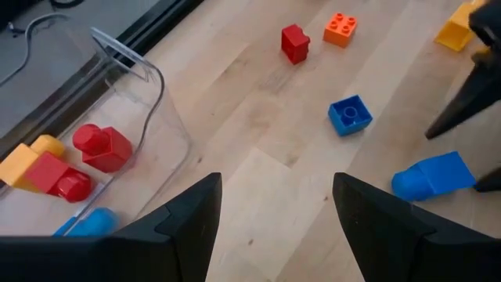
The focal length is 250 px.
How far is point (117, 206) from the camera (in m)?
0.265
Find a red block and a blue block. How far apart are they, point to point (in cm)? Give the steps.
Red block: at (105, 146), depth ≈ 24.4 cm
Blue block: at (350, 117), depth ≈ 26.0 cm
Offset across the image ≈ 24.5 cm
Depth offset = 26.0 − 24.4 = 1.6 cm
Straight-line distance = √(offset across the image² + depth offset²) = √(24.5² + 1.6²) = 24.6 cm
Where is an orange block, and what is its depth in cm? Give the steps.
Position in the image: (341, 26)
Edges: (327, 24), (353, 34)
Apparent size = √((353 − 327)² + (34 − 24)²) = 28 px
True size ≈ 3.4 cm
Distance from the camera = focal length × true size ÷ apparent size = 250 × 3.4 ÷ 28 = 30.4 cm
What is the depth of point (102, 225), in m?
0.233
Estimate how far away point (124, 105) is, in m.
0.315
